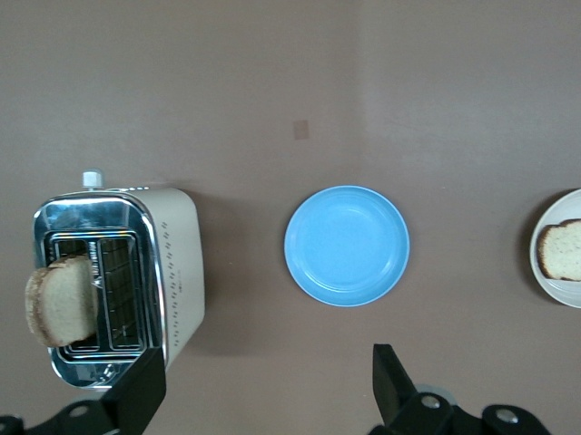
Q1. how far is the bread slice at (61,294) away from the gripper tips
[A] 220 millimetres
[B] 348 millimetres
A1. [B] 348 millimetres

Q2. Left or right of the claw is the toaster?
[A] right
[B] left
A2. [B] left

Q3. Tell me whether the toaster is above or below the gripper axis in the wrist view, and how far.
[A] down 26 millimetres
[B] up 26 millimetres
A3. [B] up 26 millimetres

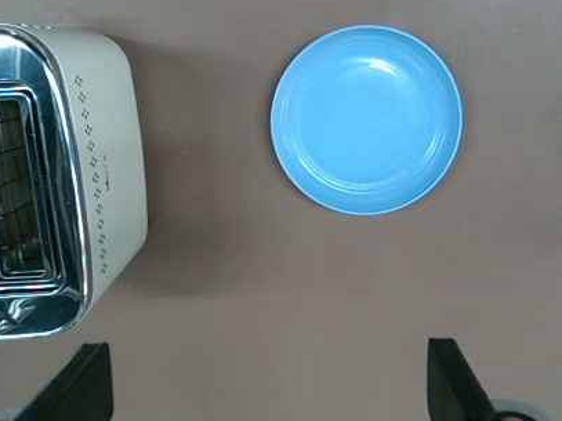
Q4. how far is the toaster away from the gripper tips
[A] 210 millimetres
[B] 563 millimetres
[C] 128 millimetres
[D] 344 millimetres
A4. [D] 344 millimetres

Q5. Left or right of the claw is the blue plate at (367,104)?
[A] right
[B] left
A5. [A] right

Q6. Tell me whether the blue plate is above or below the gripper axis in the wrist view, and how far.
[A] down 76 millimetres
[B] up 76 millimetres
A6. [B] up 76 millimetres

